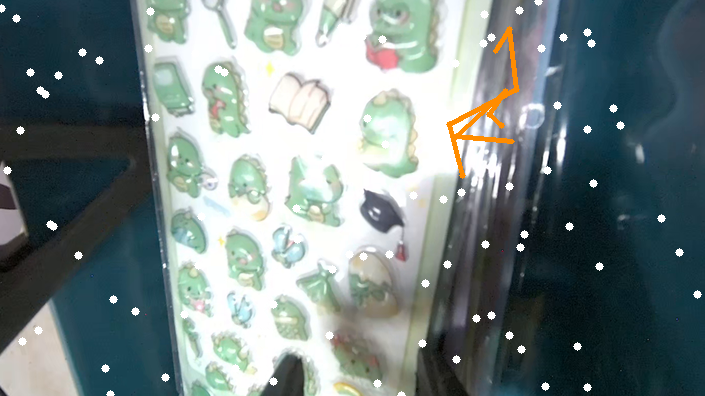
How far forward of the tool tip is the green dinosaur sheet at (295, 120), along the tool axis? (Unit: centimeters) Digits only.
3.4

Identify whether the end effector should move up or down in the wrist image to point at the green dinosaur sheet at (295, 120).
up

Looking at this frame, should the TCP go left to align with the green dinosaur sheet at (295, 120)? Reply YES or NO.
YES

